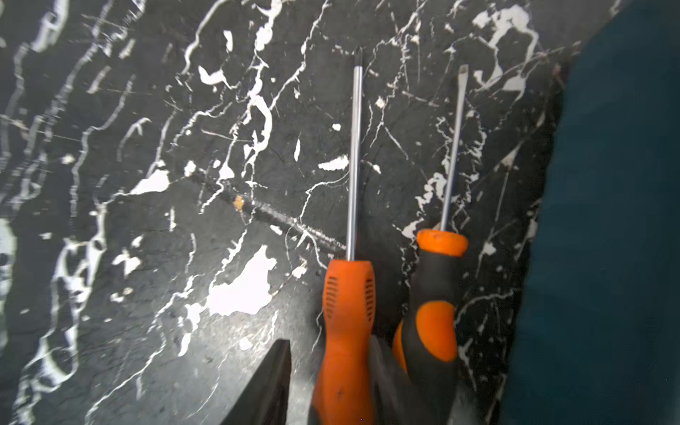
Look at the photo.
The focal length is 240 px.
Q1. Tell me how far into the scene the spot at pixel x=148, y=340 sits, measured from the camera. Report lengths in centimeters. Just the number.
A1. 13

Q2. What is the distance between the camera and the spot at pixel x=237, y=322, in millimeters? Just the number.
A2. 127

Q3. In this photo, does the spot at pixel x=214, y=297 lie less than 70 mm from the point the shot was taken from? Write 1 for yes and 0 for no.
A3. 0

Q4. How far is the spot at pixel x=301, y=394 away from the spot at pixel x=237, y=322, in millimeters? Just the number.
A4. 61

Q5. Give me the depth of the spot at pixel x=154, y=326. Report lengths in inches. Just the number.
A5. 5

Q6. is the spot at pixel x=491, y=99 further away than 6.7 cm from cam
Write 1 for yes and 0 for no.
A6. 1

